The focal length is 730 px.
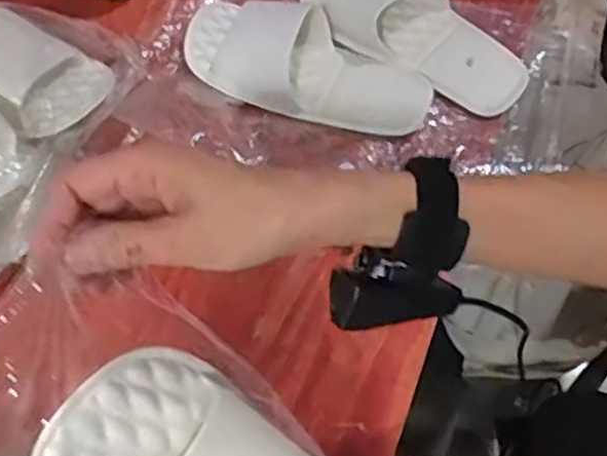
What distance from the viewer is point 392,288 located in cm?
39.3

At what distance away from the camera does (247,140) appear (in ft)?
2.12

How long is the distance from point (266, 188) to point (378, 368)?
27.4 centimetres

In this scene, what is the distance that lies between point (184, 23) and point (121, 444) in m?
0.45

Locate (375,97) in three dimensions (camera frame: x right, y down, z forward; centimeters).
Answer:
(6.7, -12.2, 67.3)

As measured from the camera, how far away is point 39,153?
0.59m

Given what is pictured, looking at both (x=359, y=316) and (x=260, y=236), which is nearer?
(x=260, y=236)

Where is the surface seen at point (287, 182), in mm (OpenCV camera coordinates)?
(-7, -21, 342)

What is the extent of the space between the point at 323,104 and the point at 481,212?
1.154 ft

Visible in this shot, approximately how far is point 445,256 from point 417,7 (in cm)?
41.9

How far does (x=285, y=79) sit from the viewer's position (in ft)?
2.17

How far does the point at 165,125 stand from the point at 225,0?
183 millimetres

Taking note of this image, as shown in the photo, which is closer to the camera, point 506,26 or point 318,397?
point 318,397

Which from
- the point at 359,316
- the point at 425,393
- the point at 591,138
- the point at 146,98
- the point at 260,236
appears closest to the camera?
the point at 260,236

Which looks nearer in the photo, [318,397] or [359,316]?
[359,316]

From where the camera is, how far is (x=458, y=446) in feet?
3.12

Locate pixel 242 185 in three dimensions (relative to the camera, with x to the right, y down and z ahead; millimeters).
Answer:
(-27, -20, 340)

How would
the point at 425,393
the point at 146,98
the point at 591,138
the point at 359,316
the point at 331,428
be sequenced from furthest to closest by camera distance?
the point at 425,393 > the point at 591,138 > the point at 146,98 > the point at 331,428 > the point at 359,316

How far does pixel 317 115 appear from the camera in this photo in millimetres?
677

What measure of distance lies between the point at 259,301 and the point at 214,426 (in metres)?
0.18

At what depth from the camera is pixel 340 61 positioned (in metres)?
0.69

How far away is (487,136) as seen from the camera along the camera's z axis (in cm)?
65.4

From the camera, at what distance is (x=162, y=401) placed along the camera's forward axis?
40.6 cm
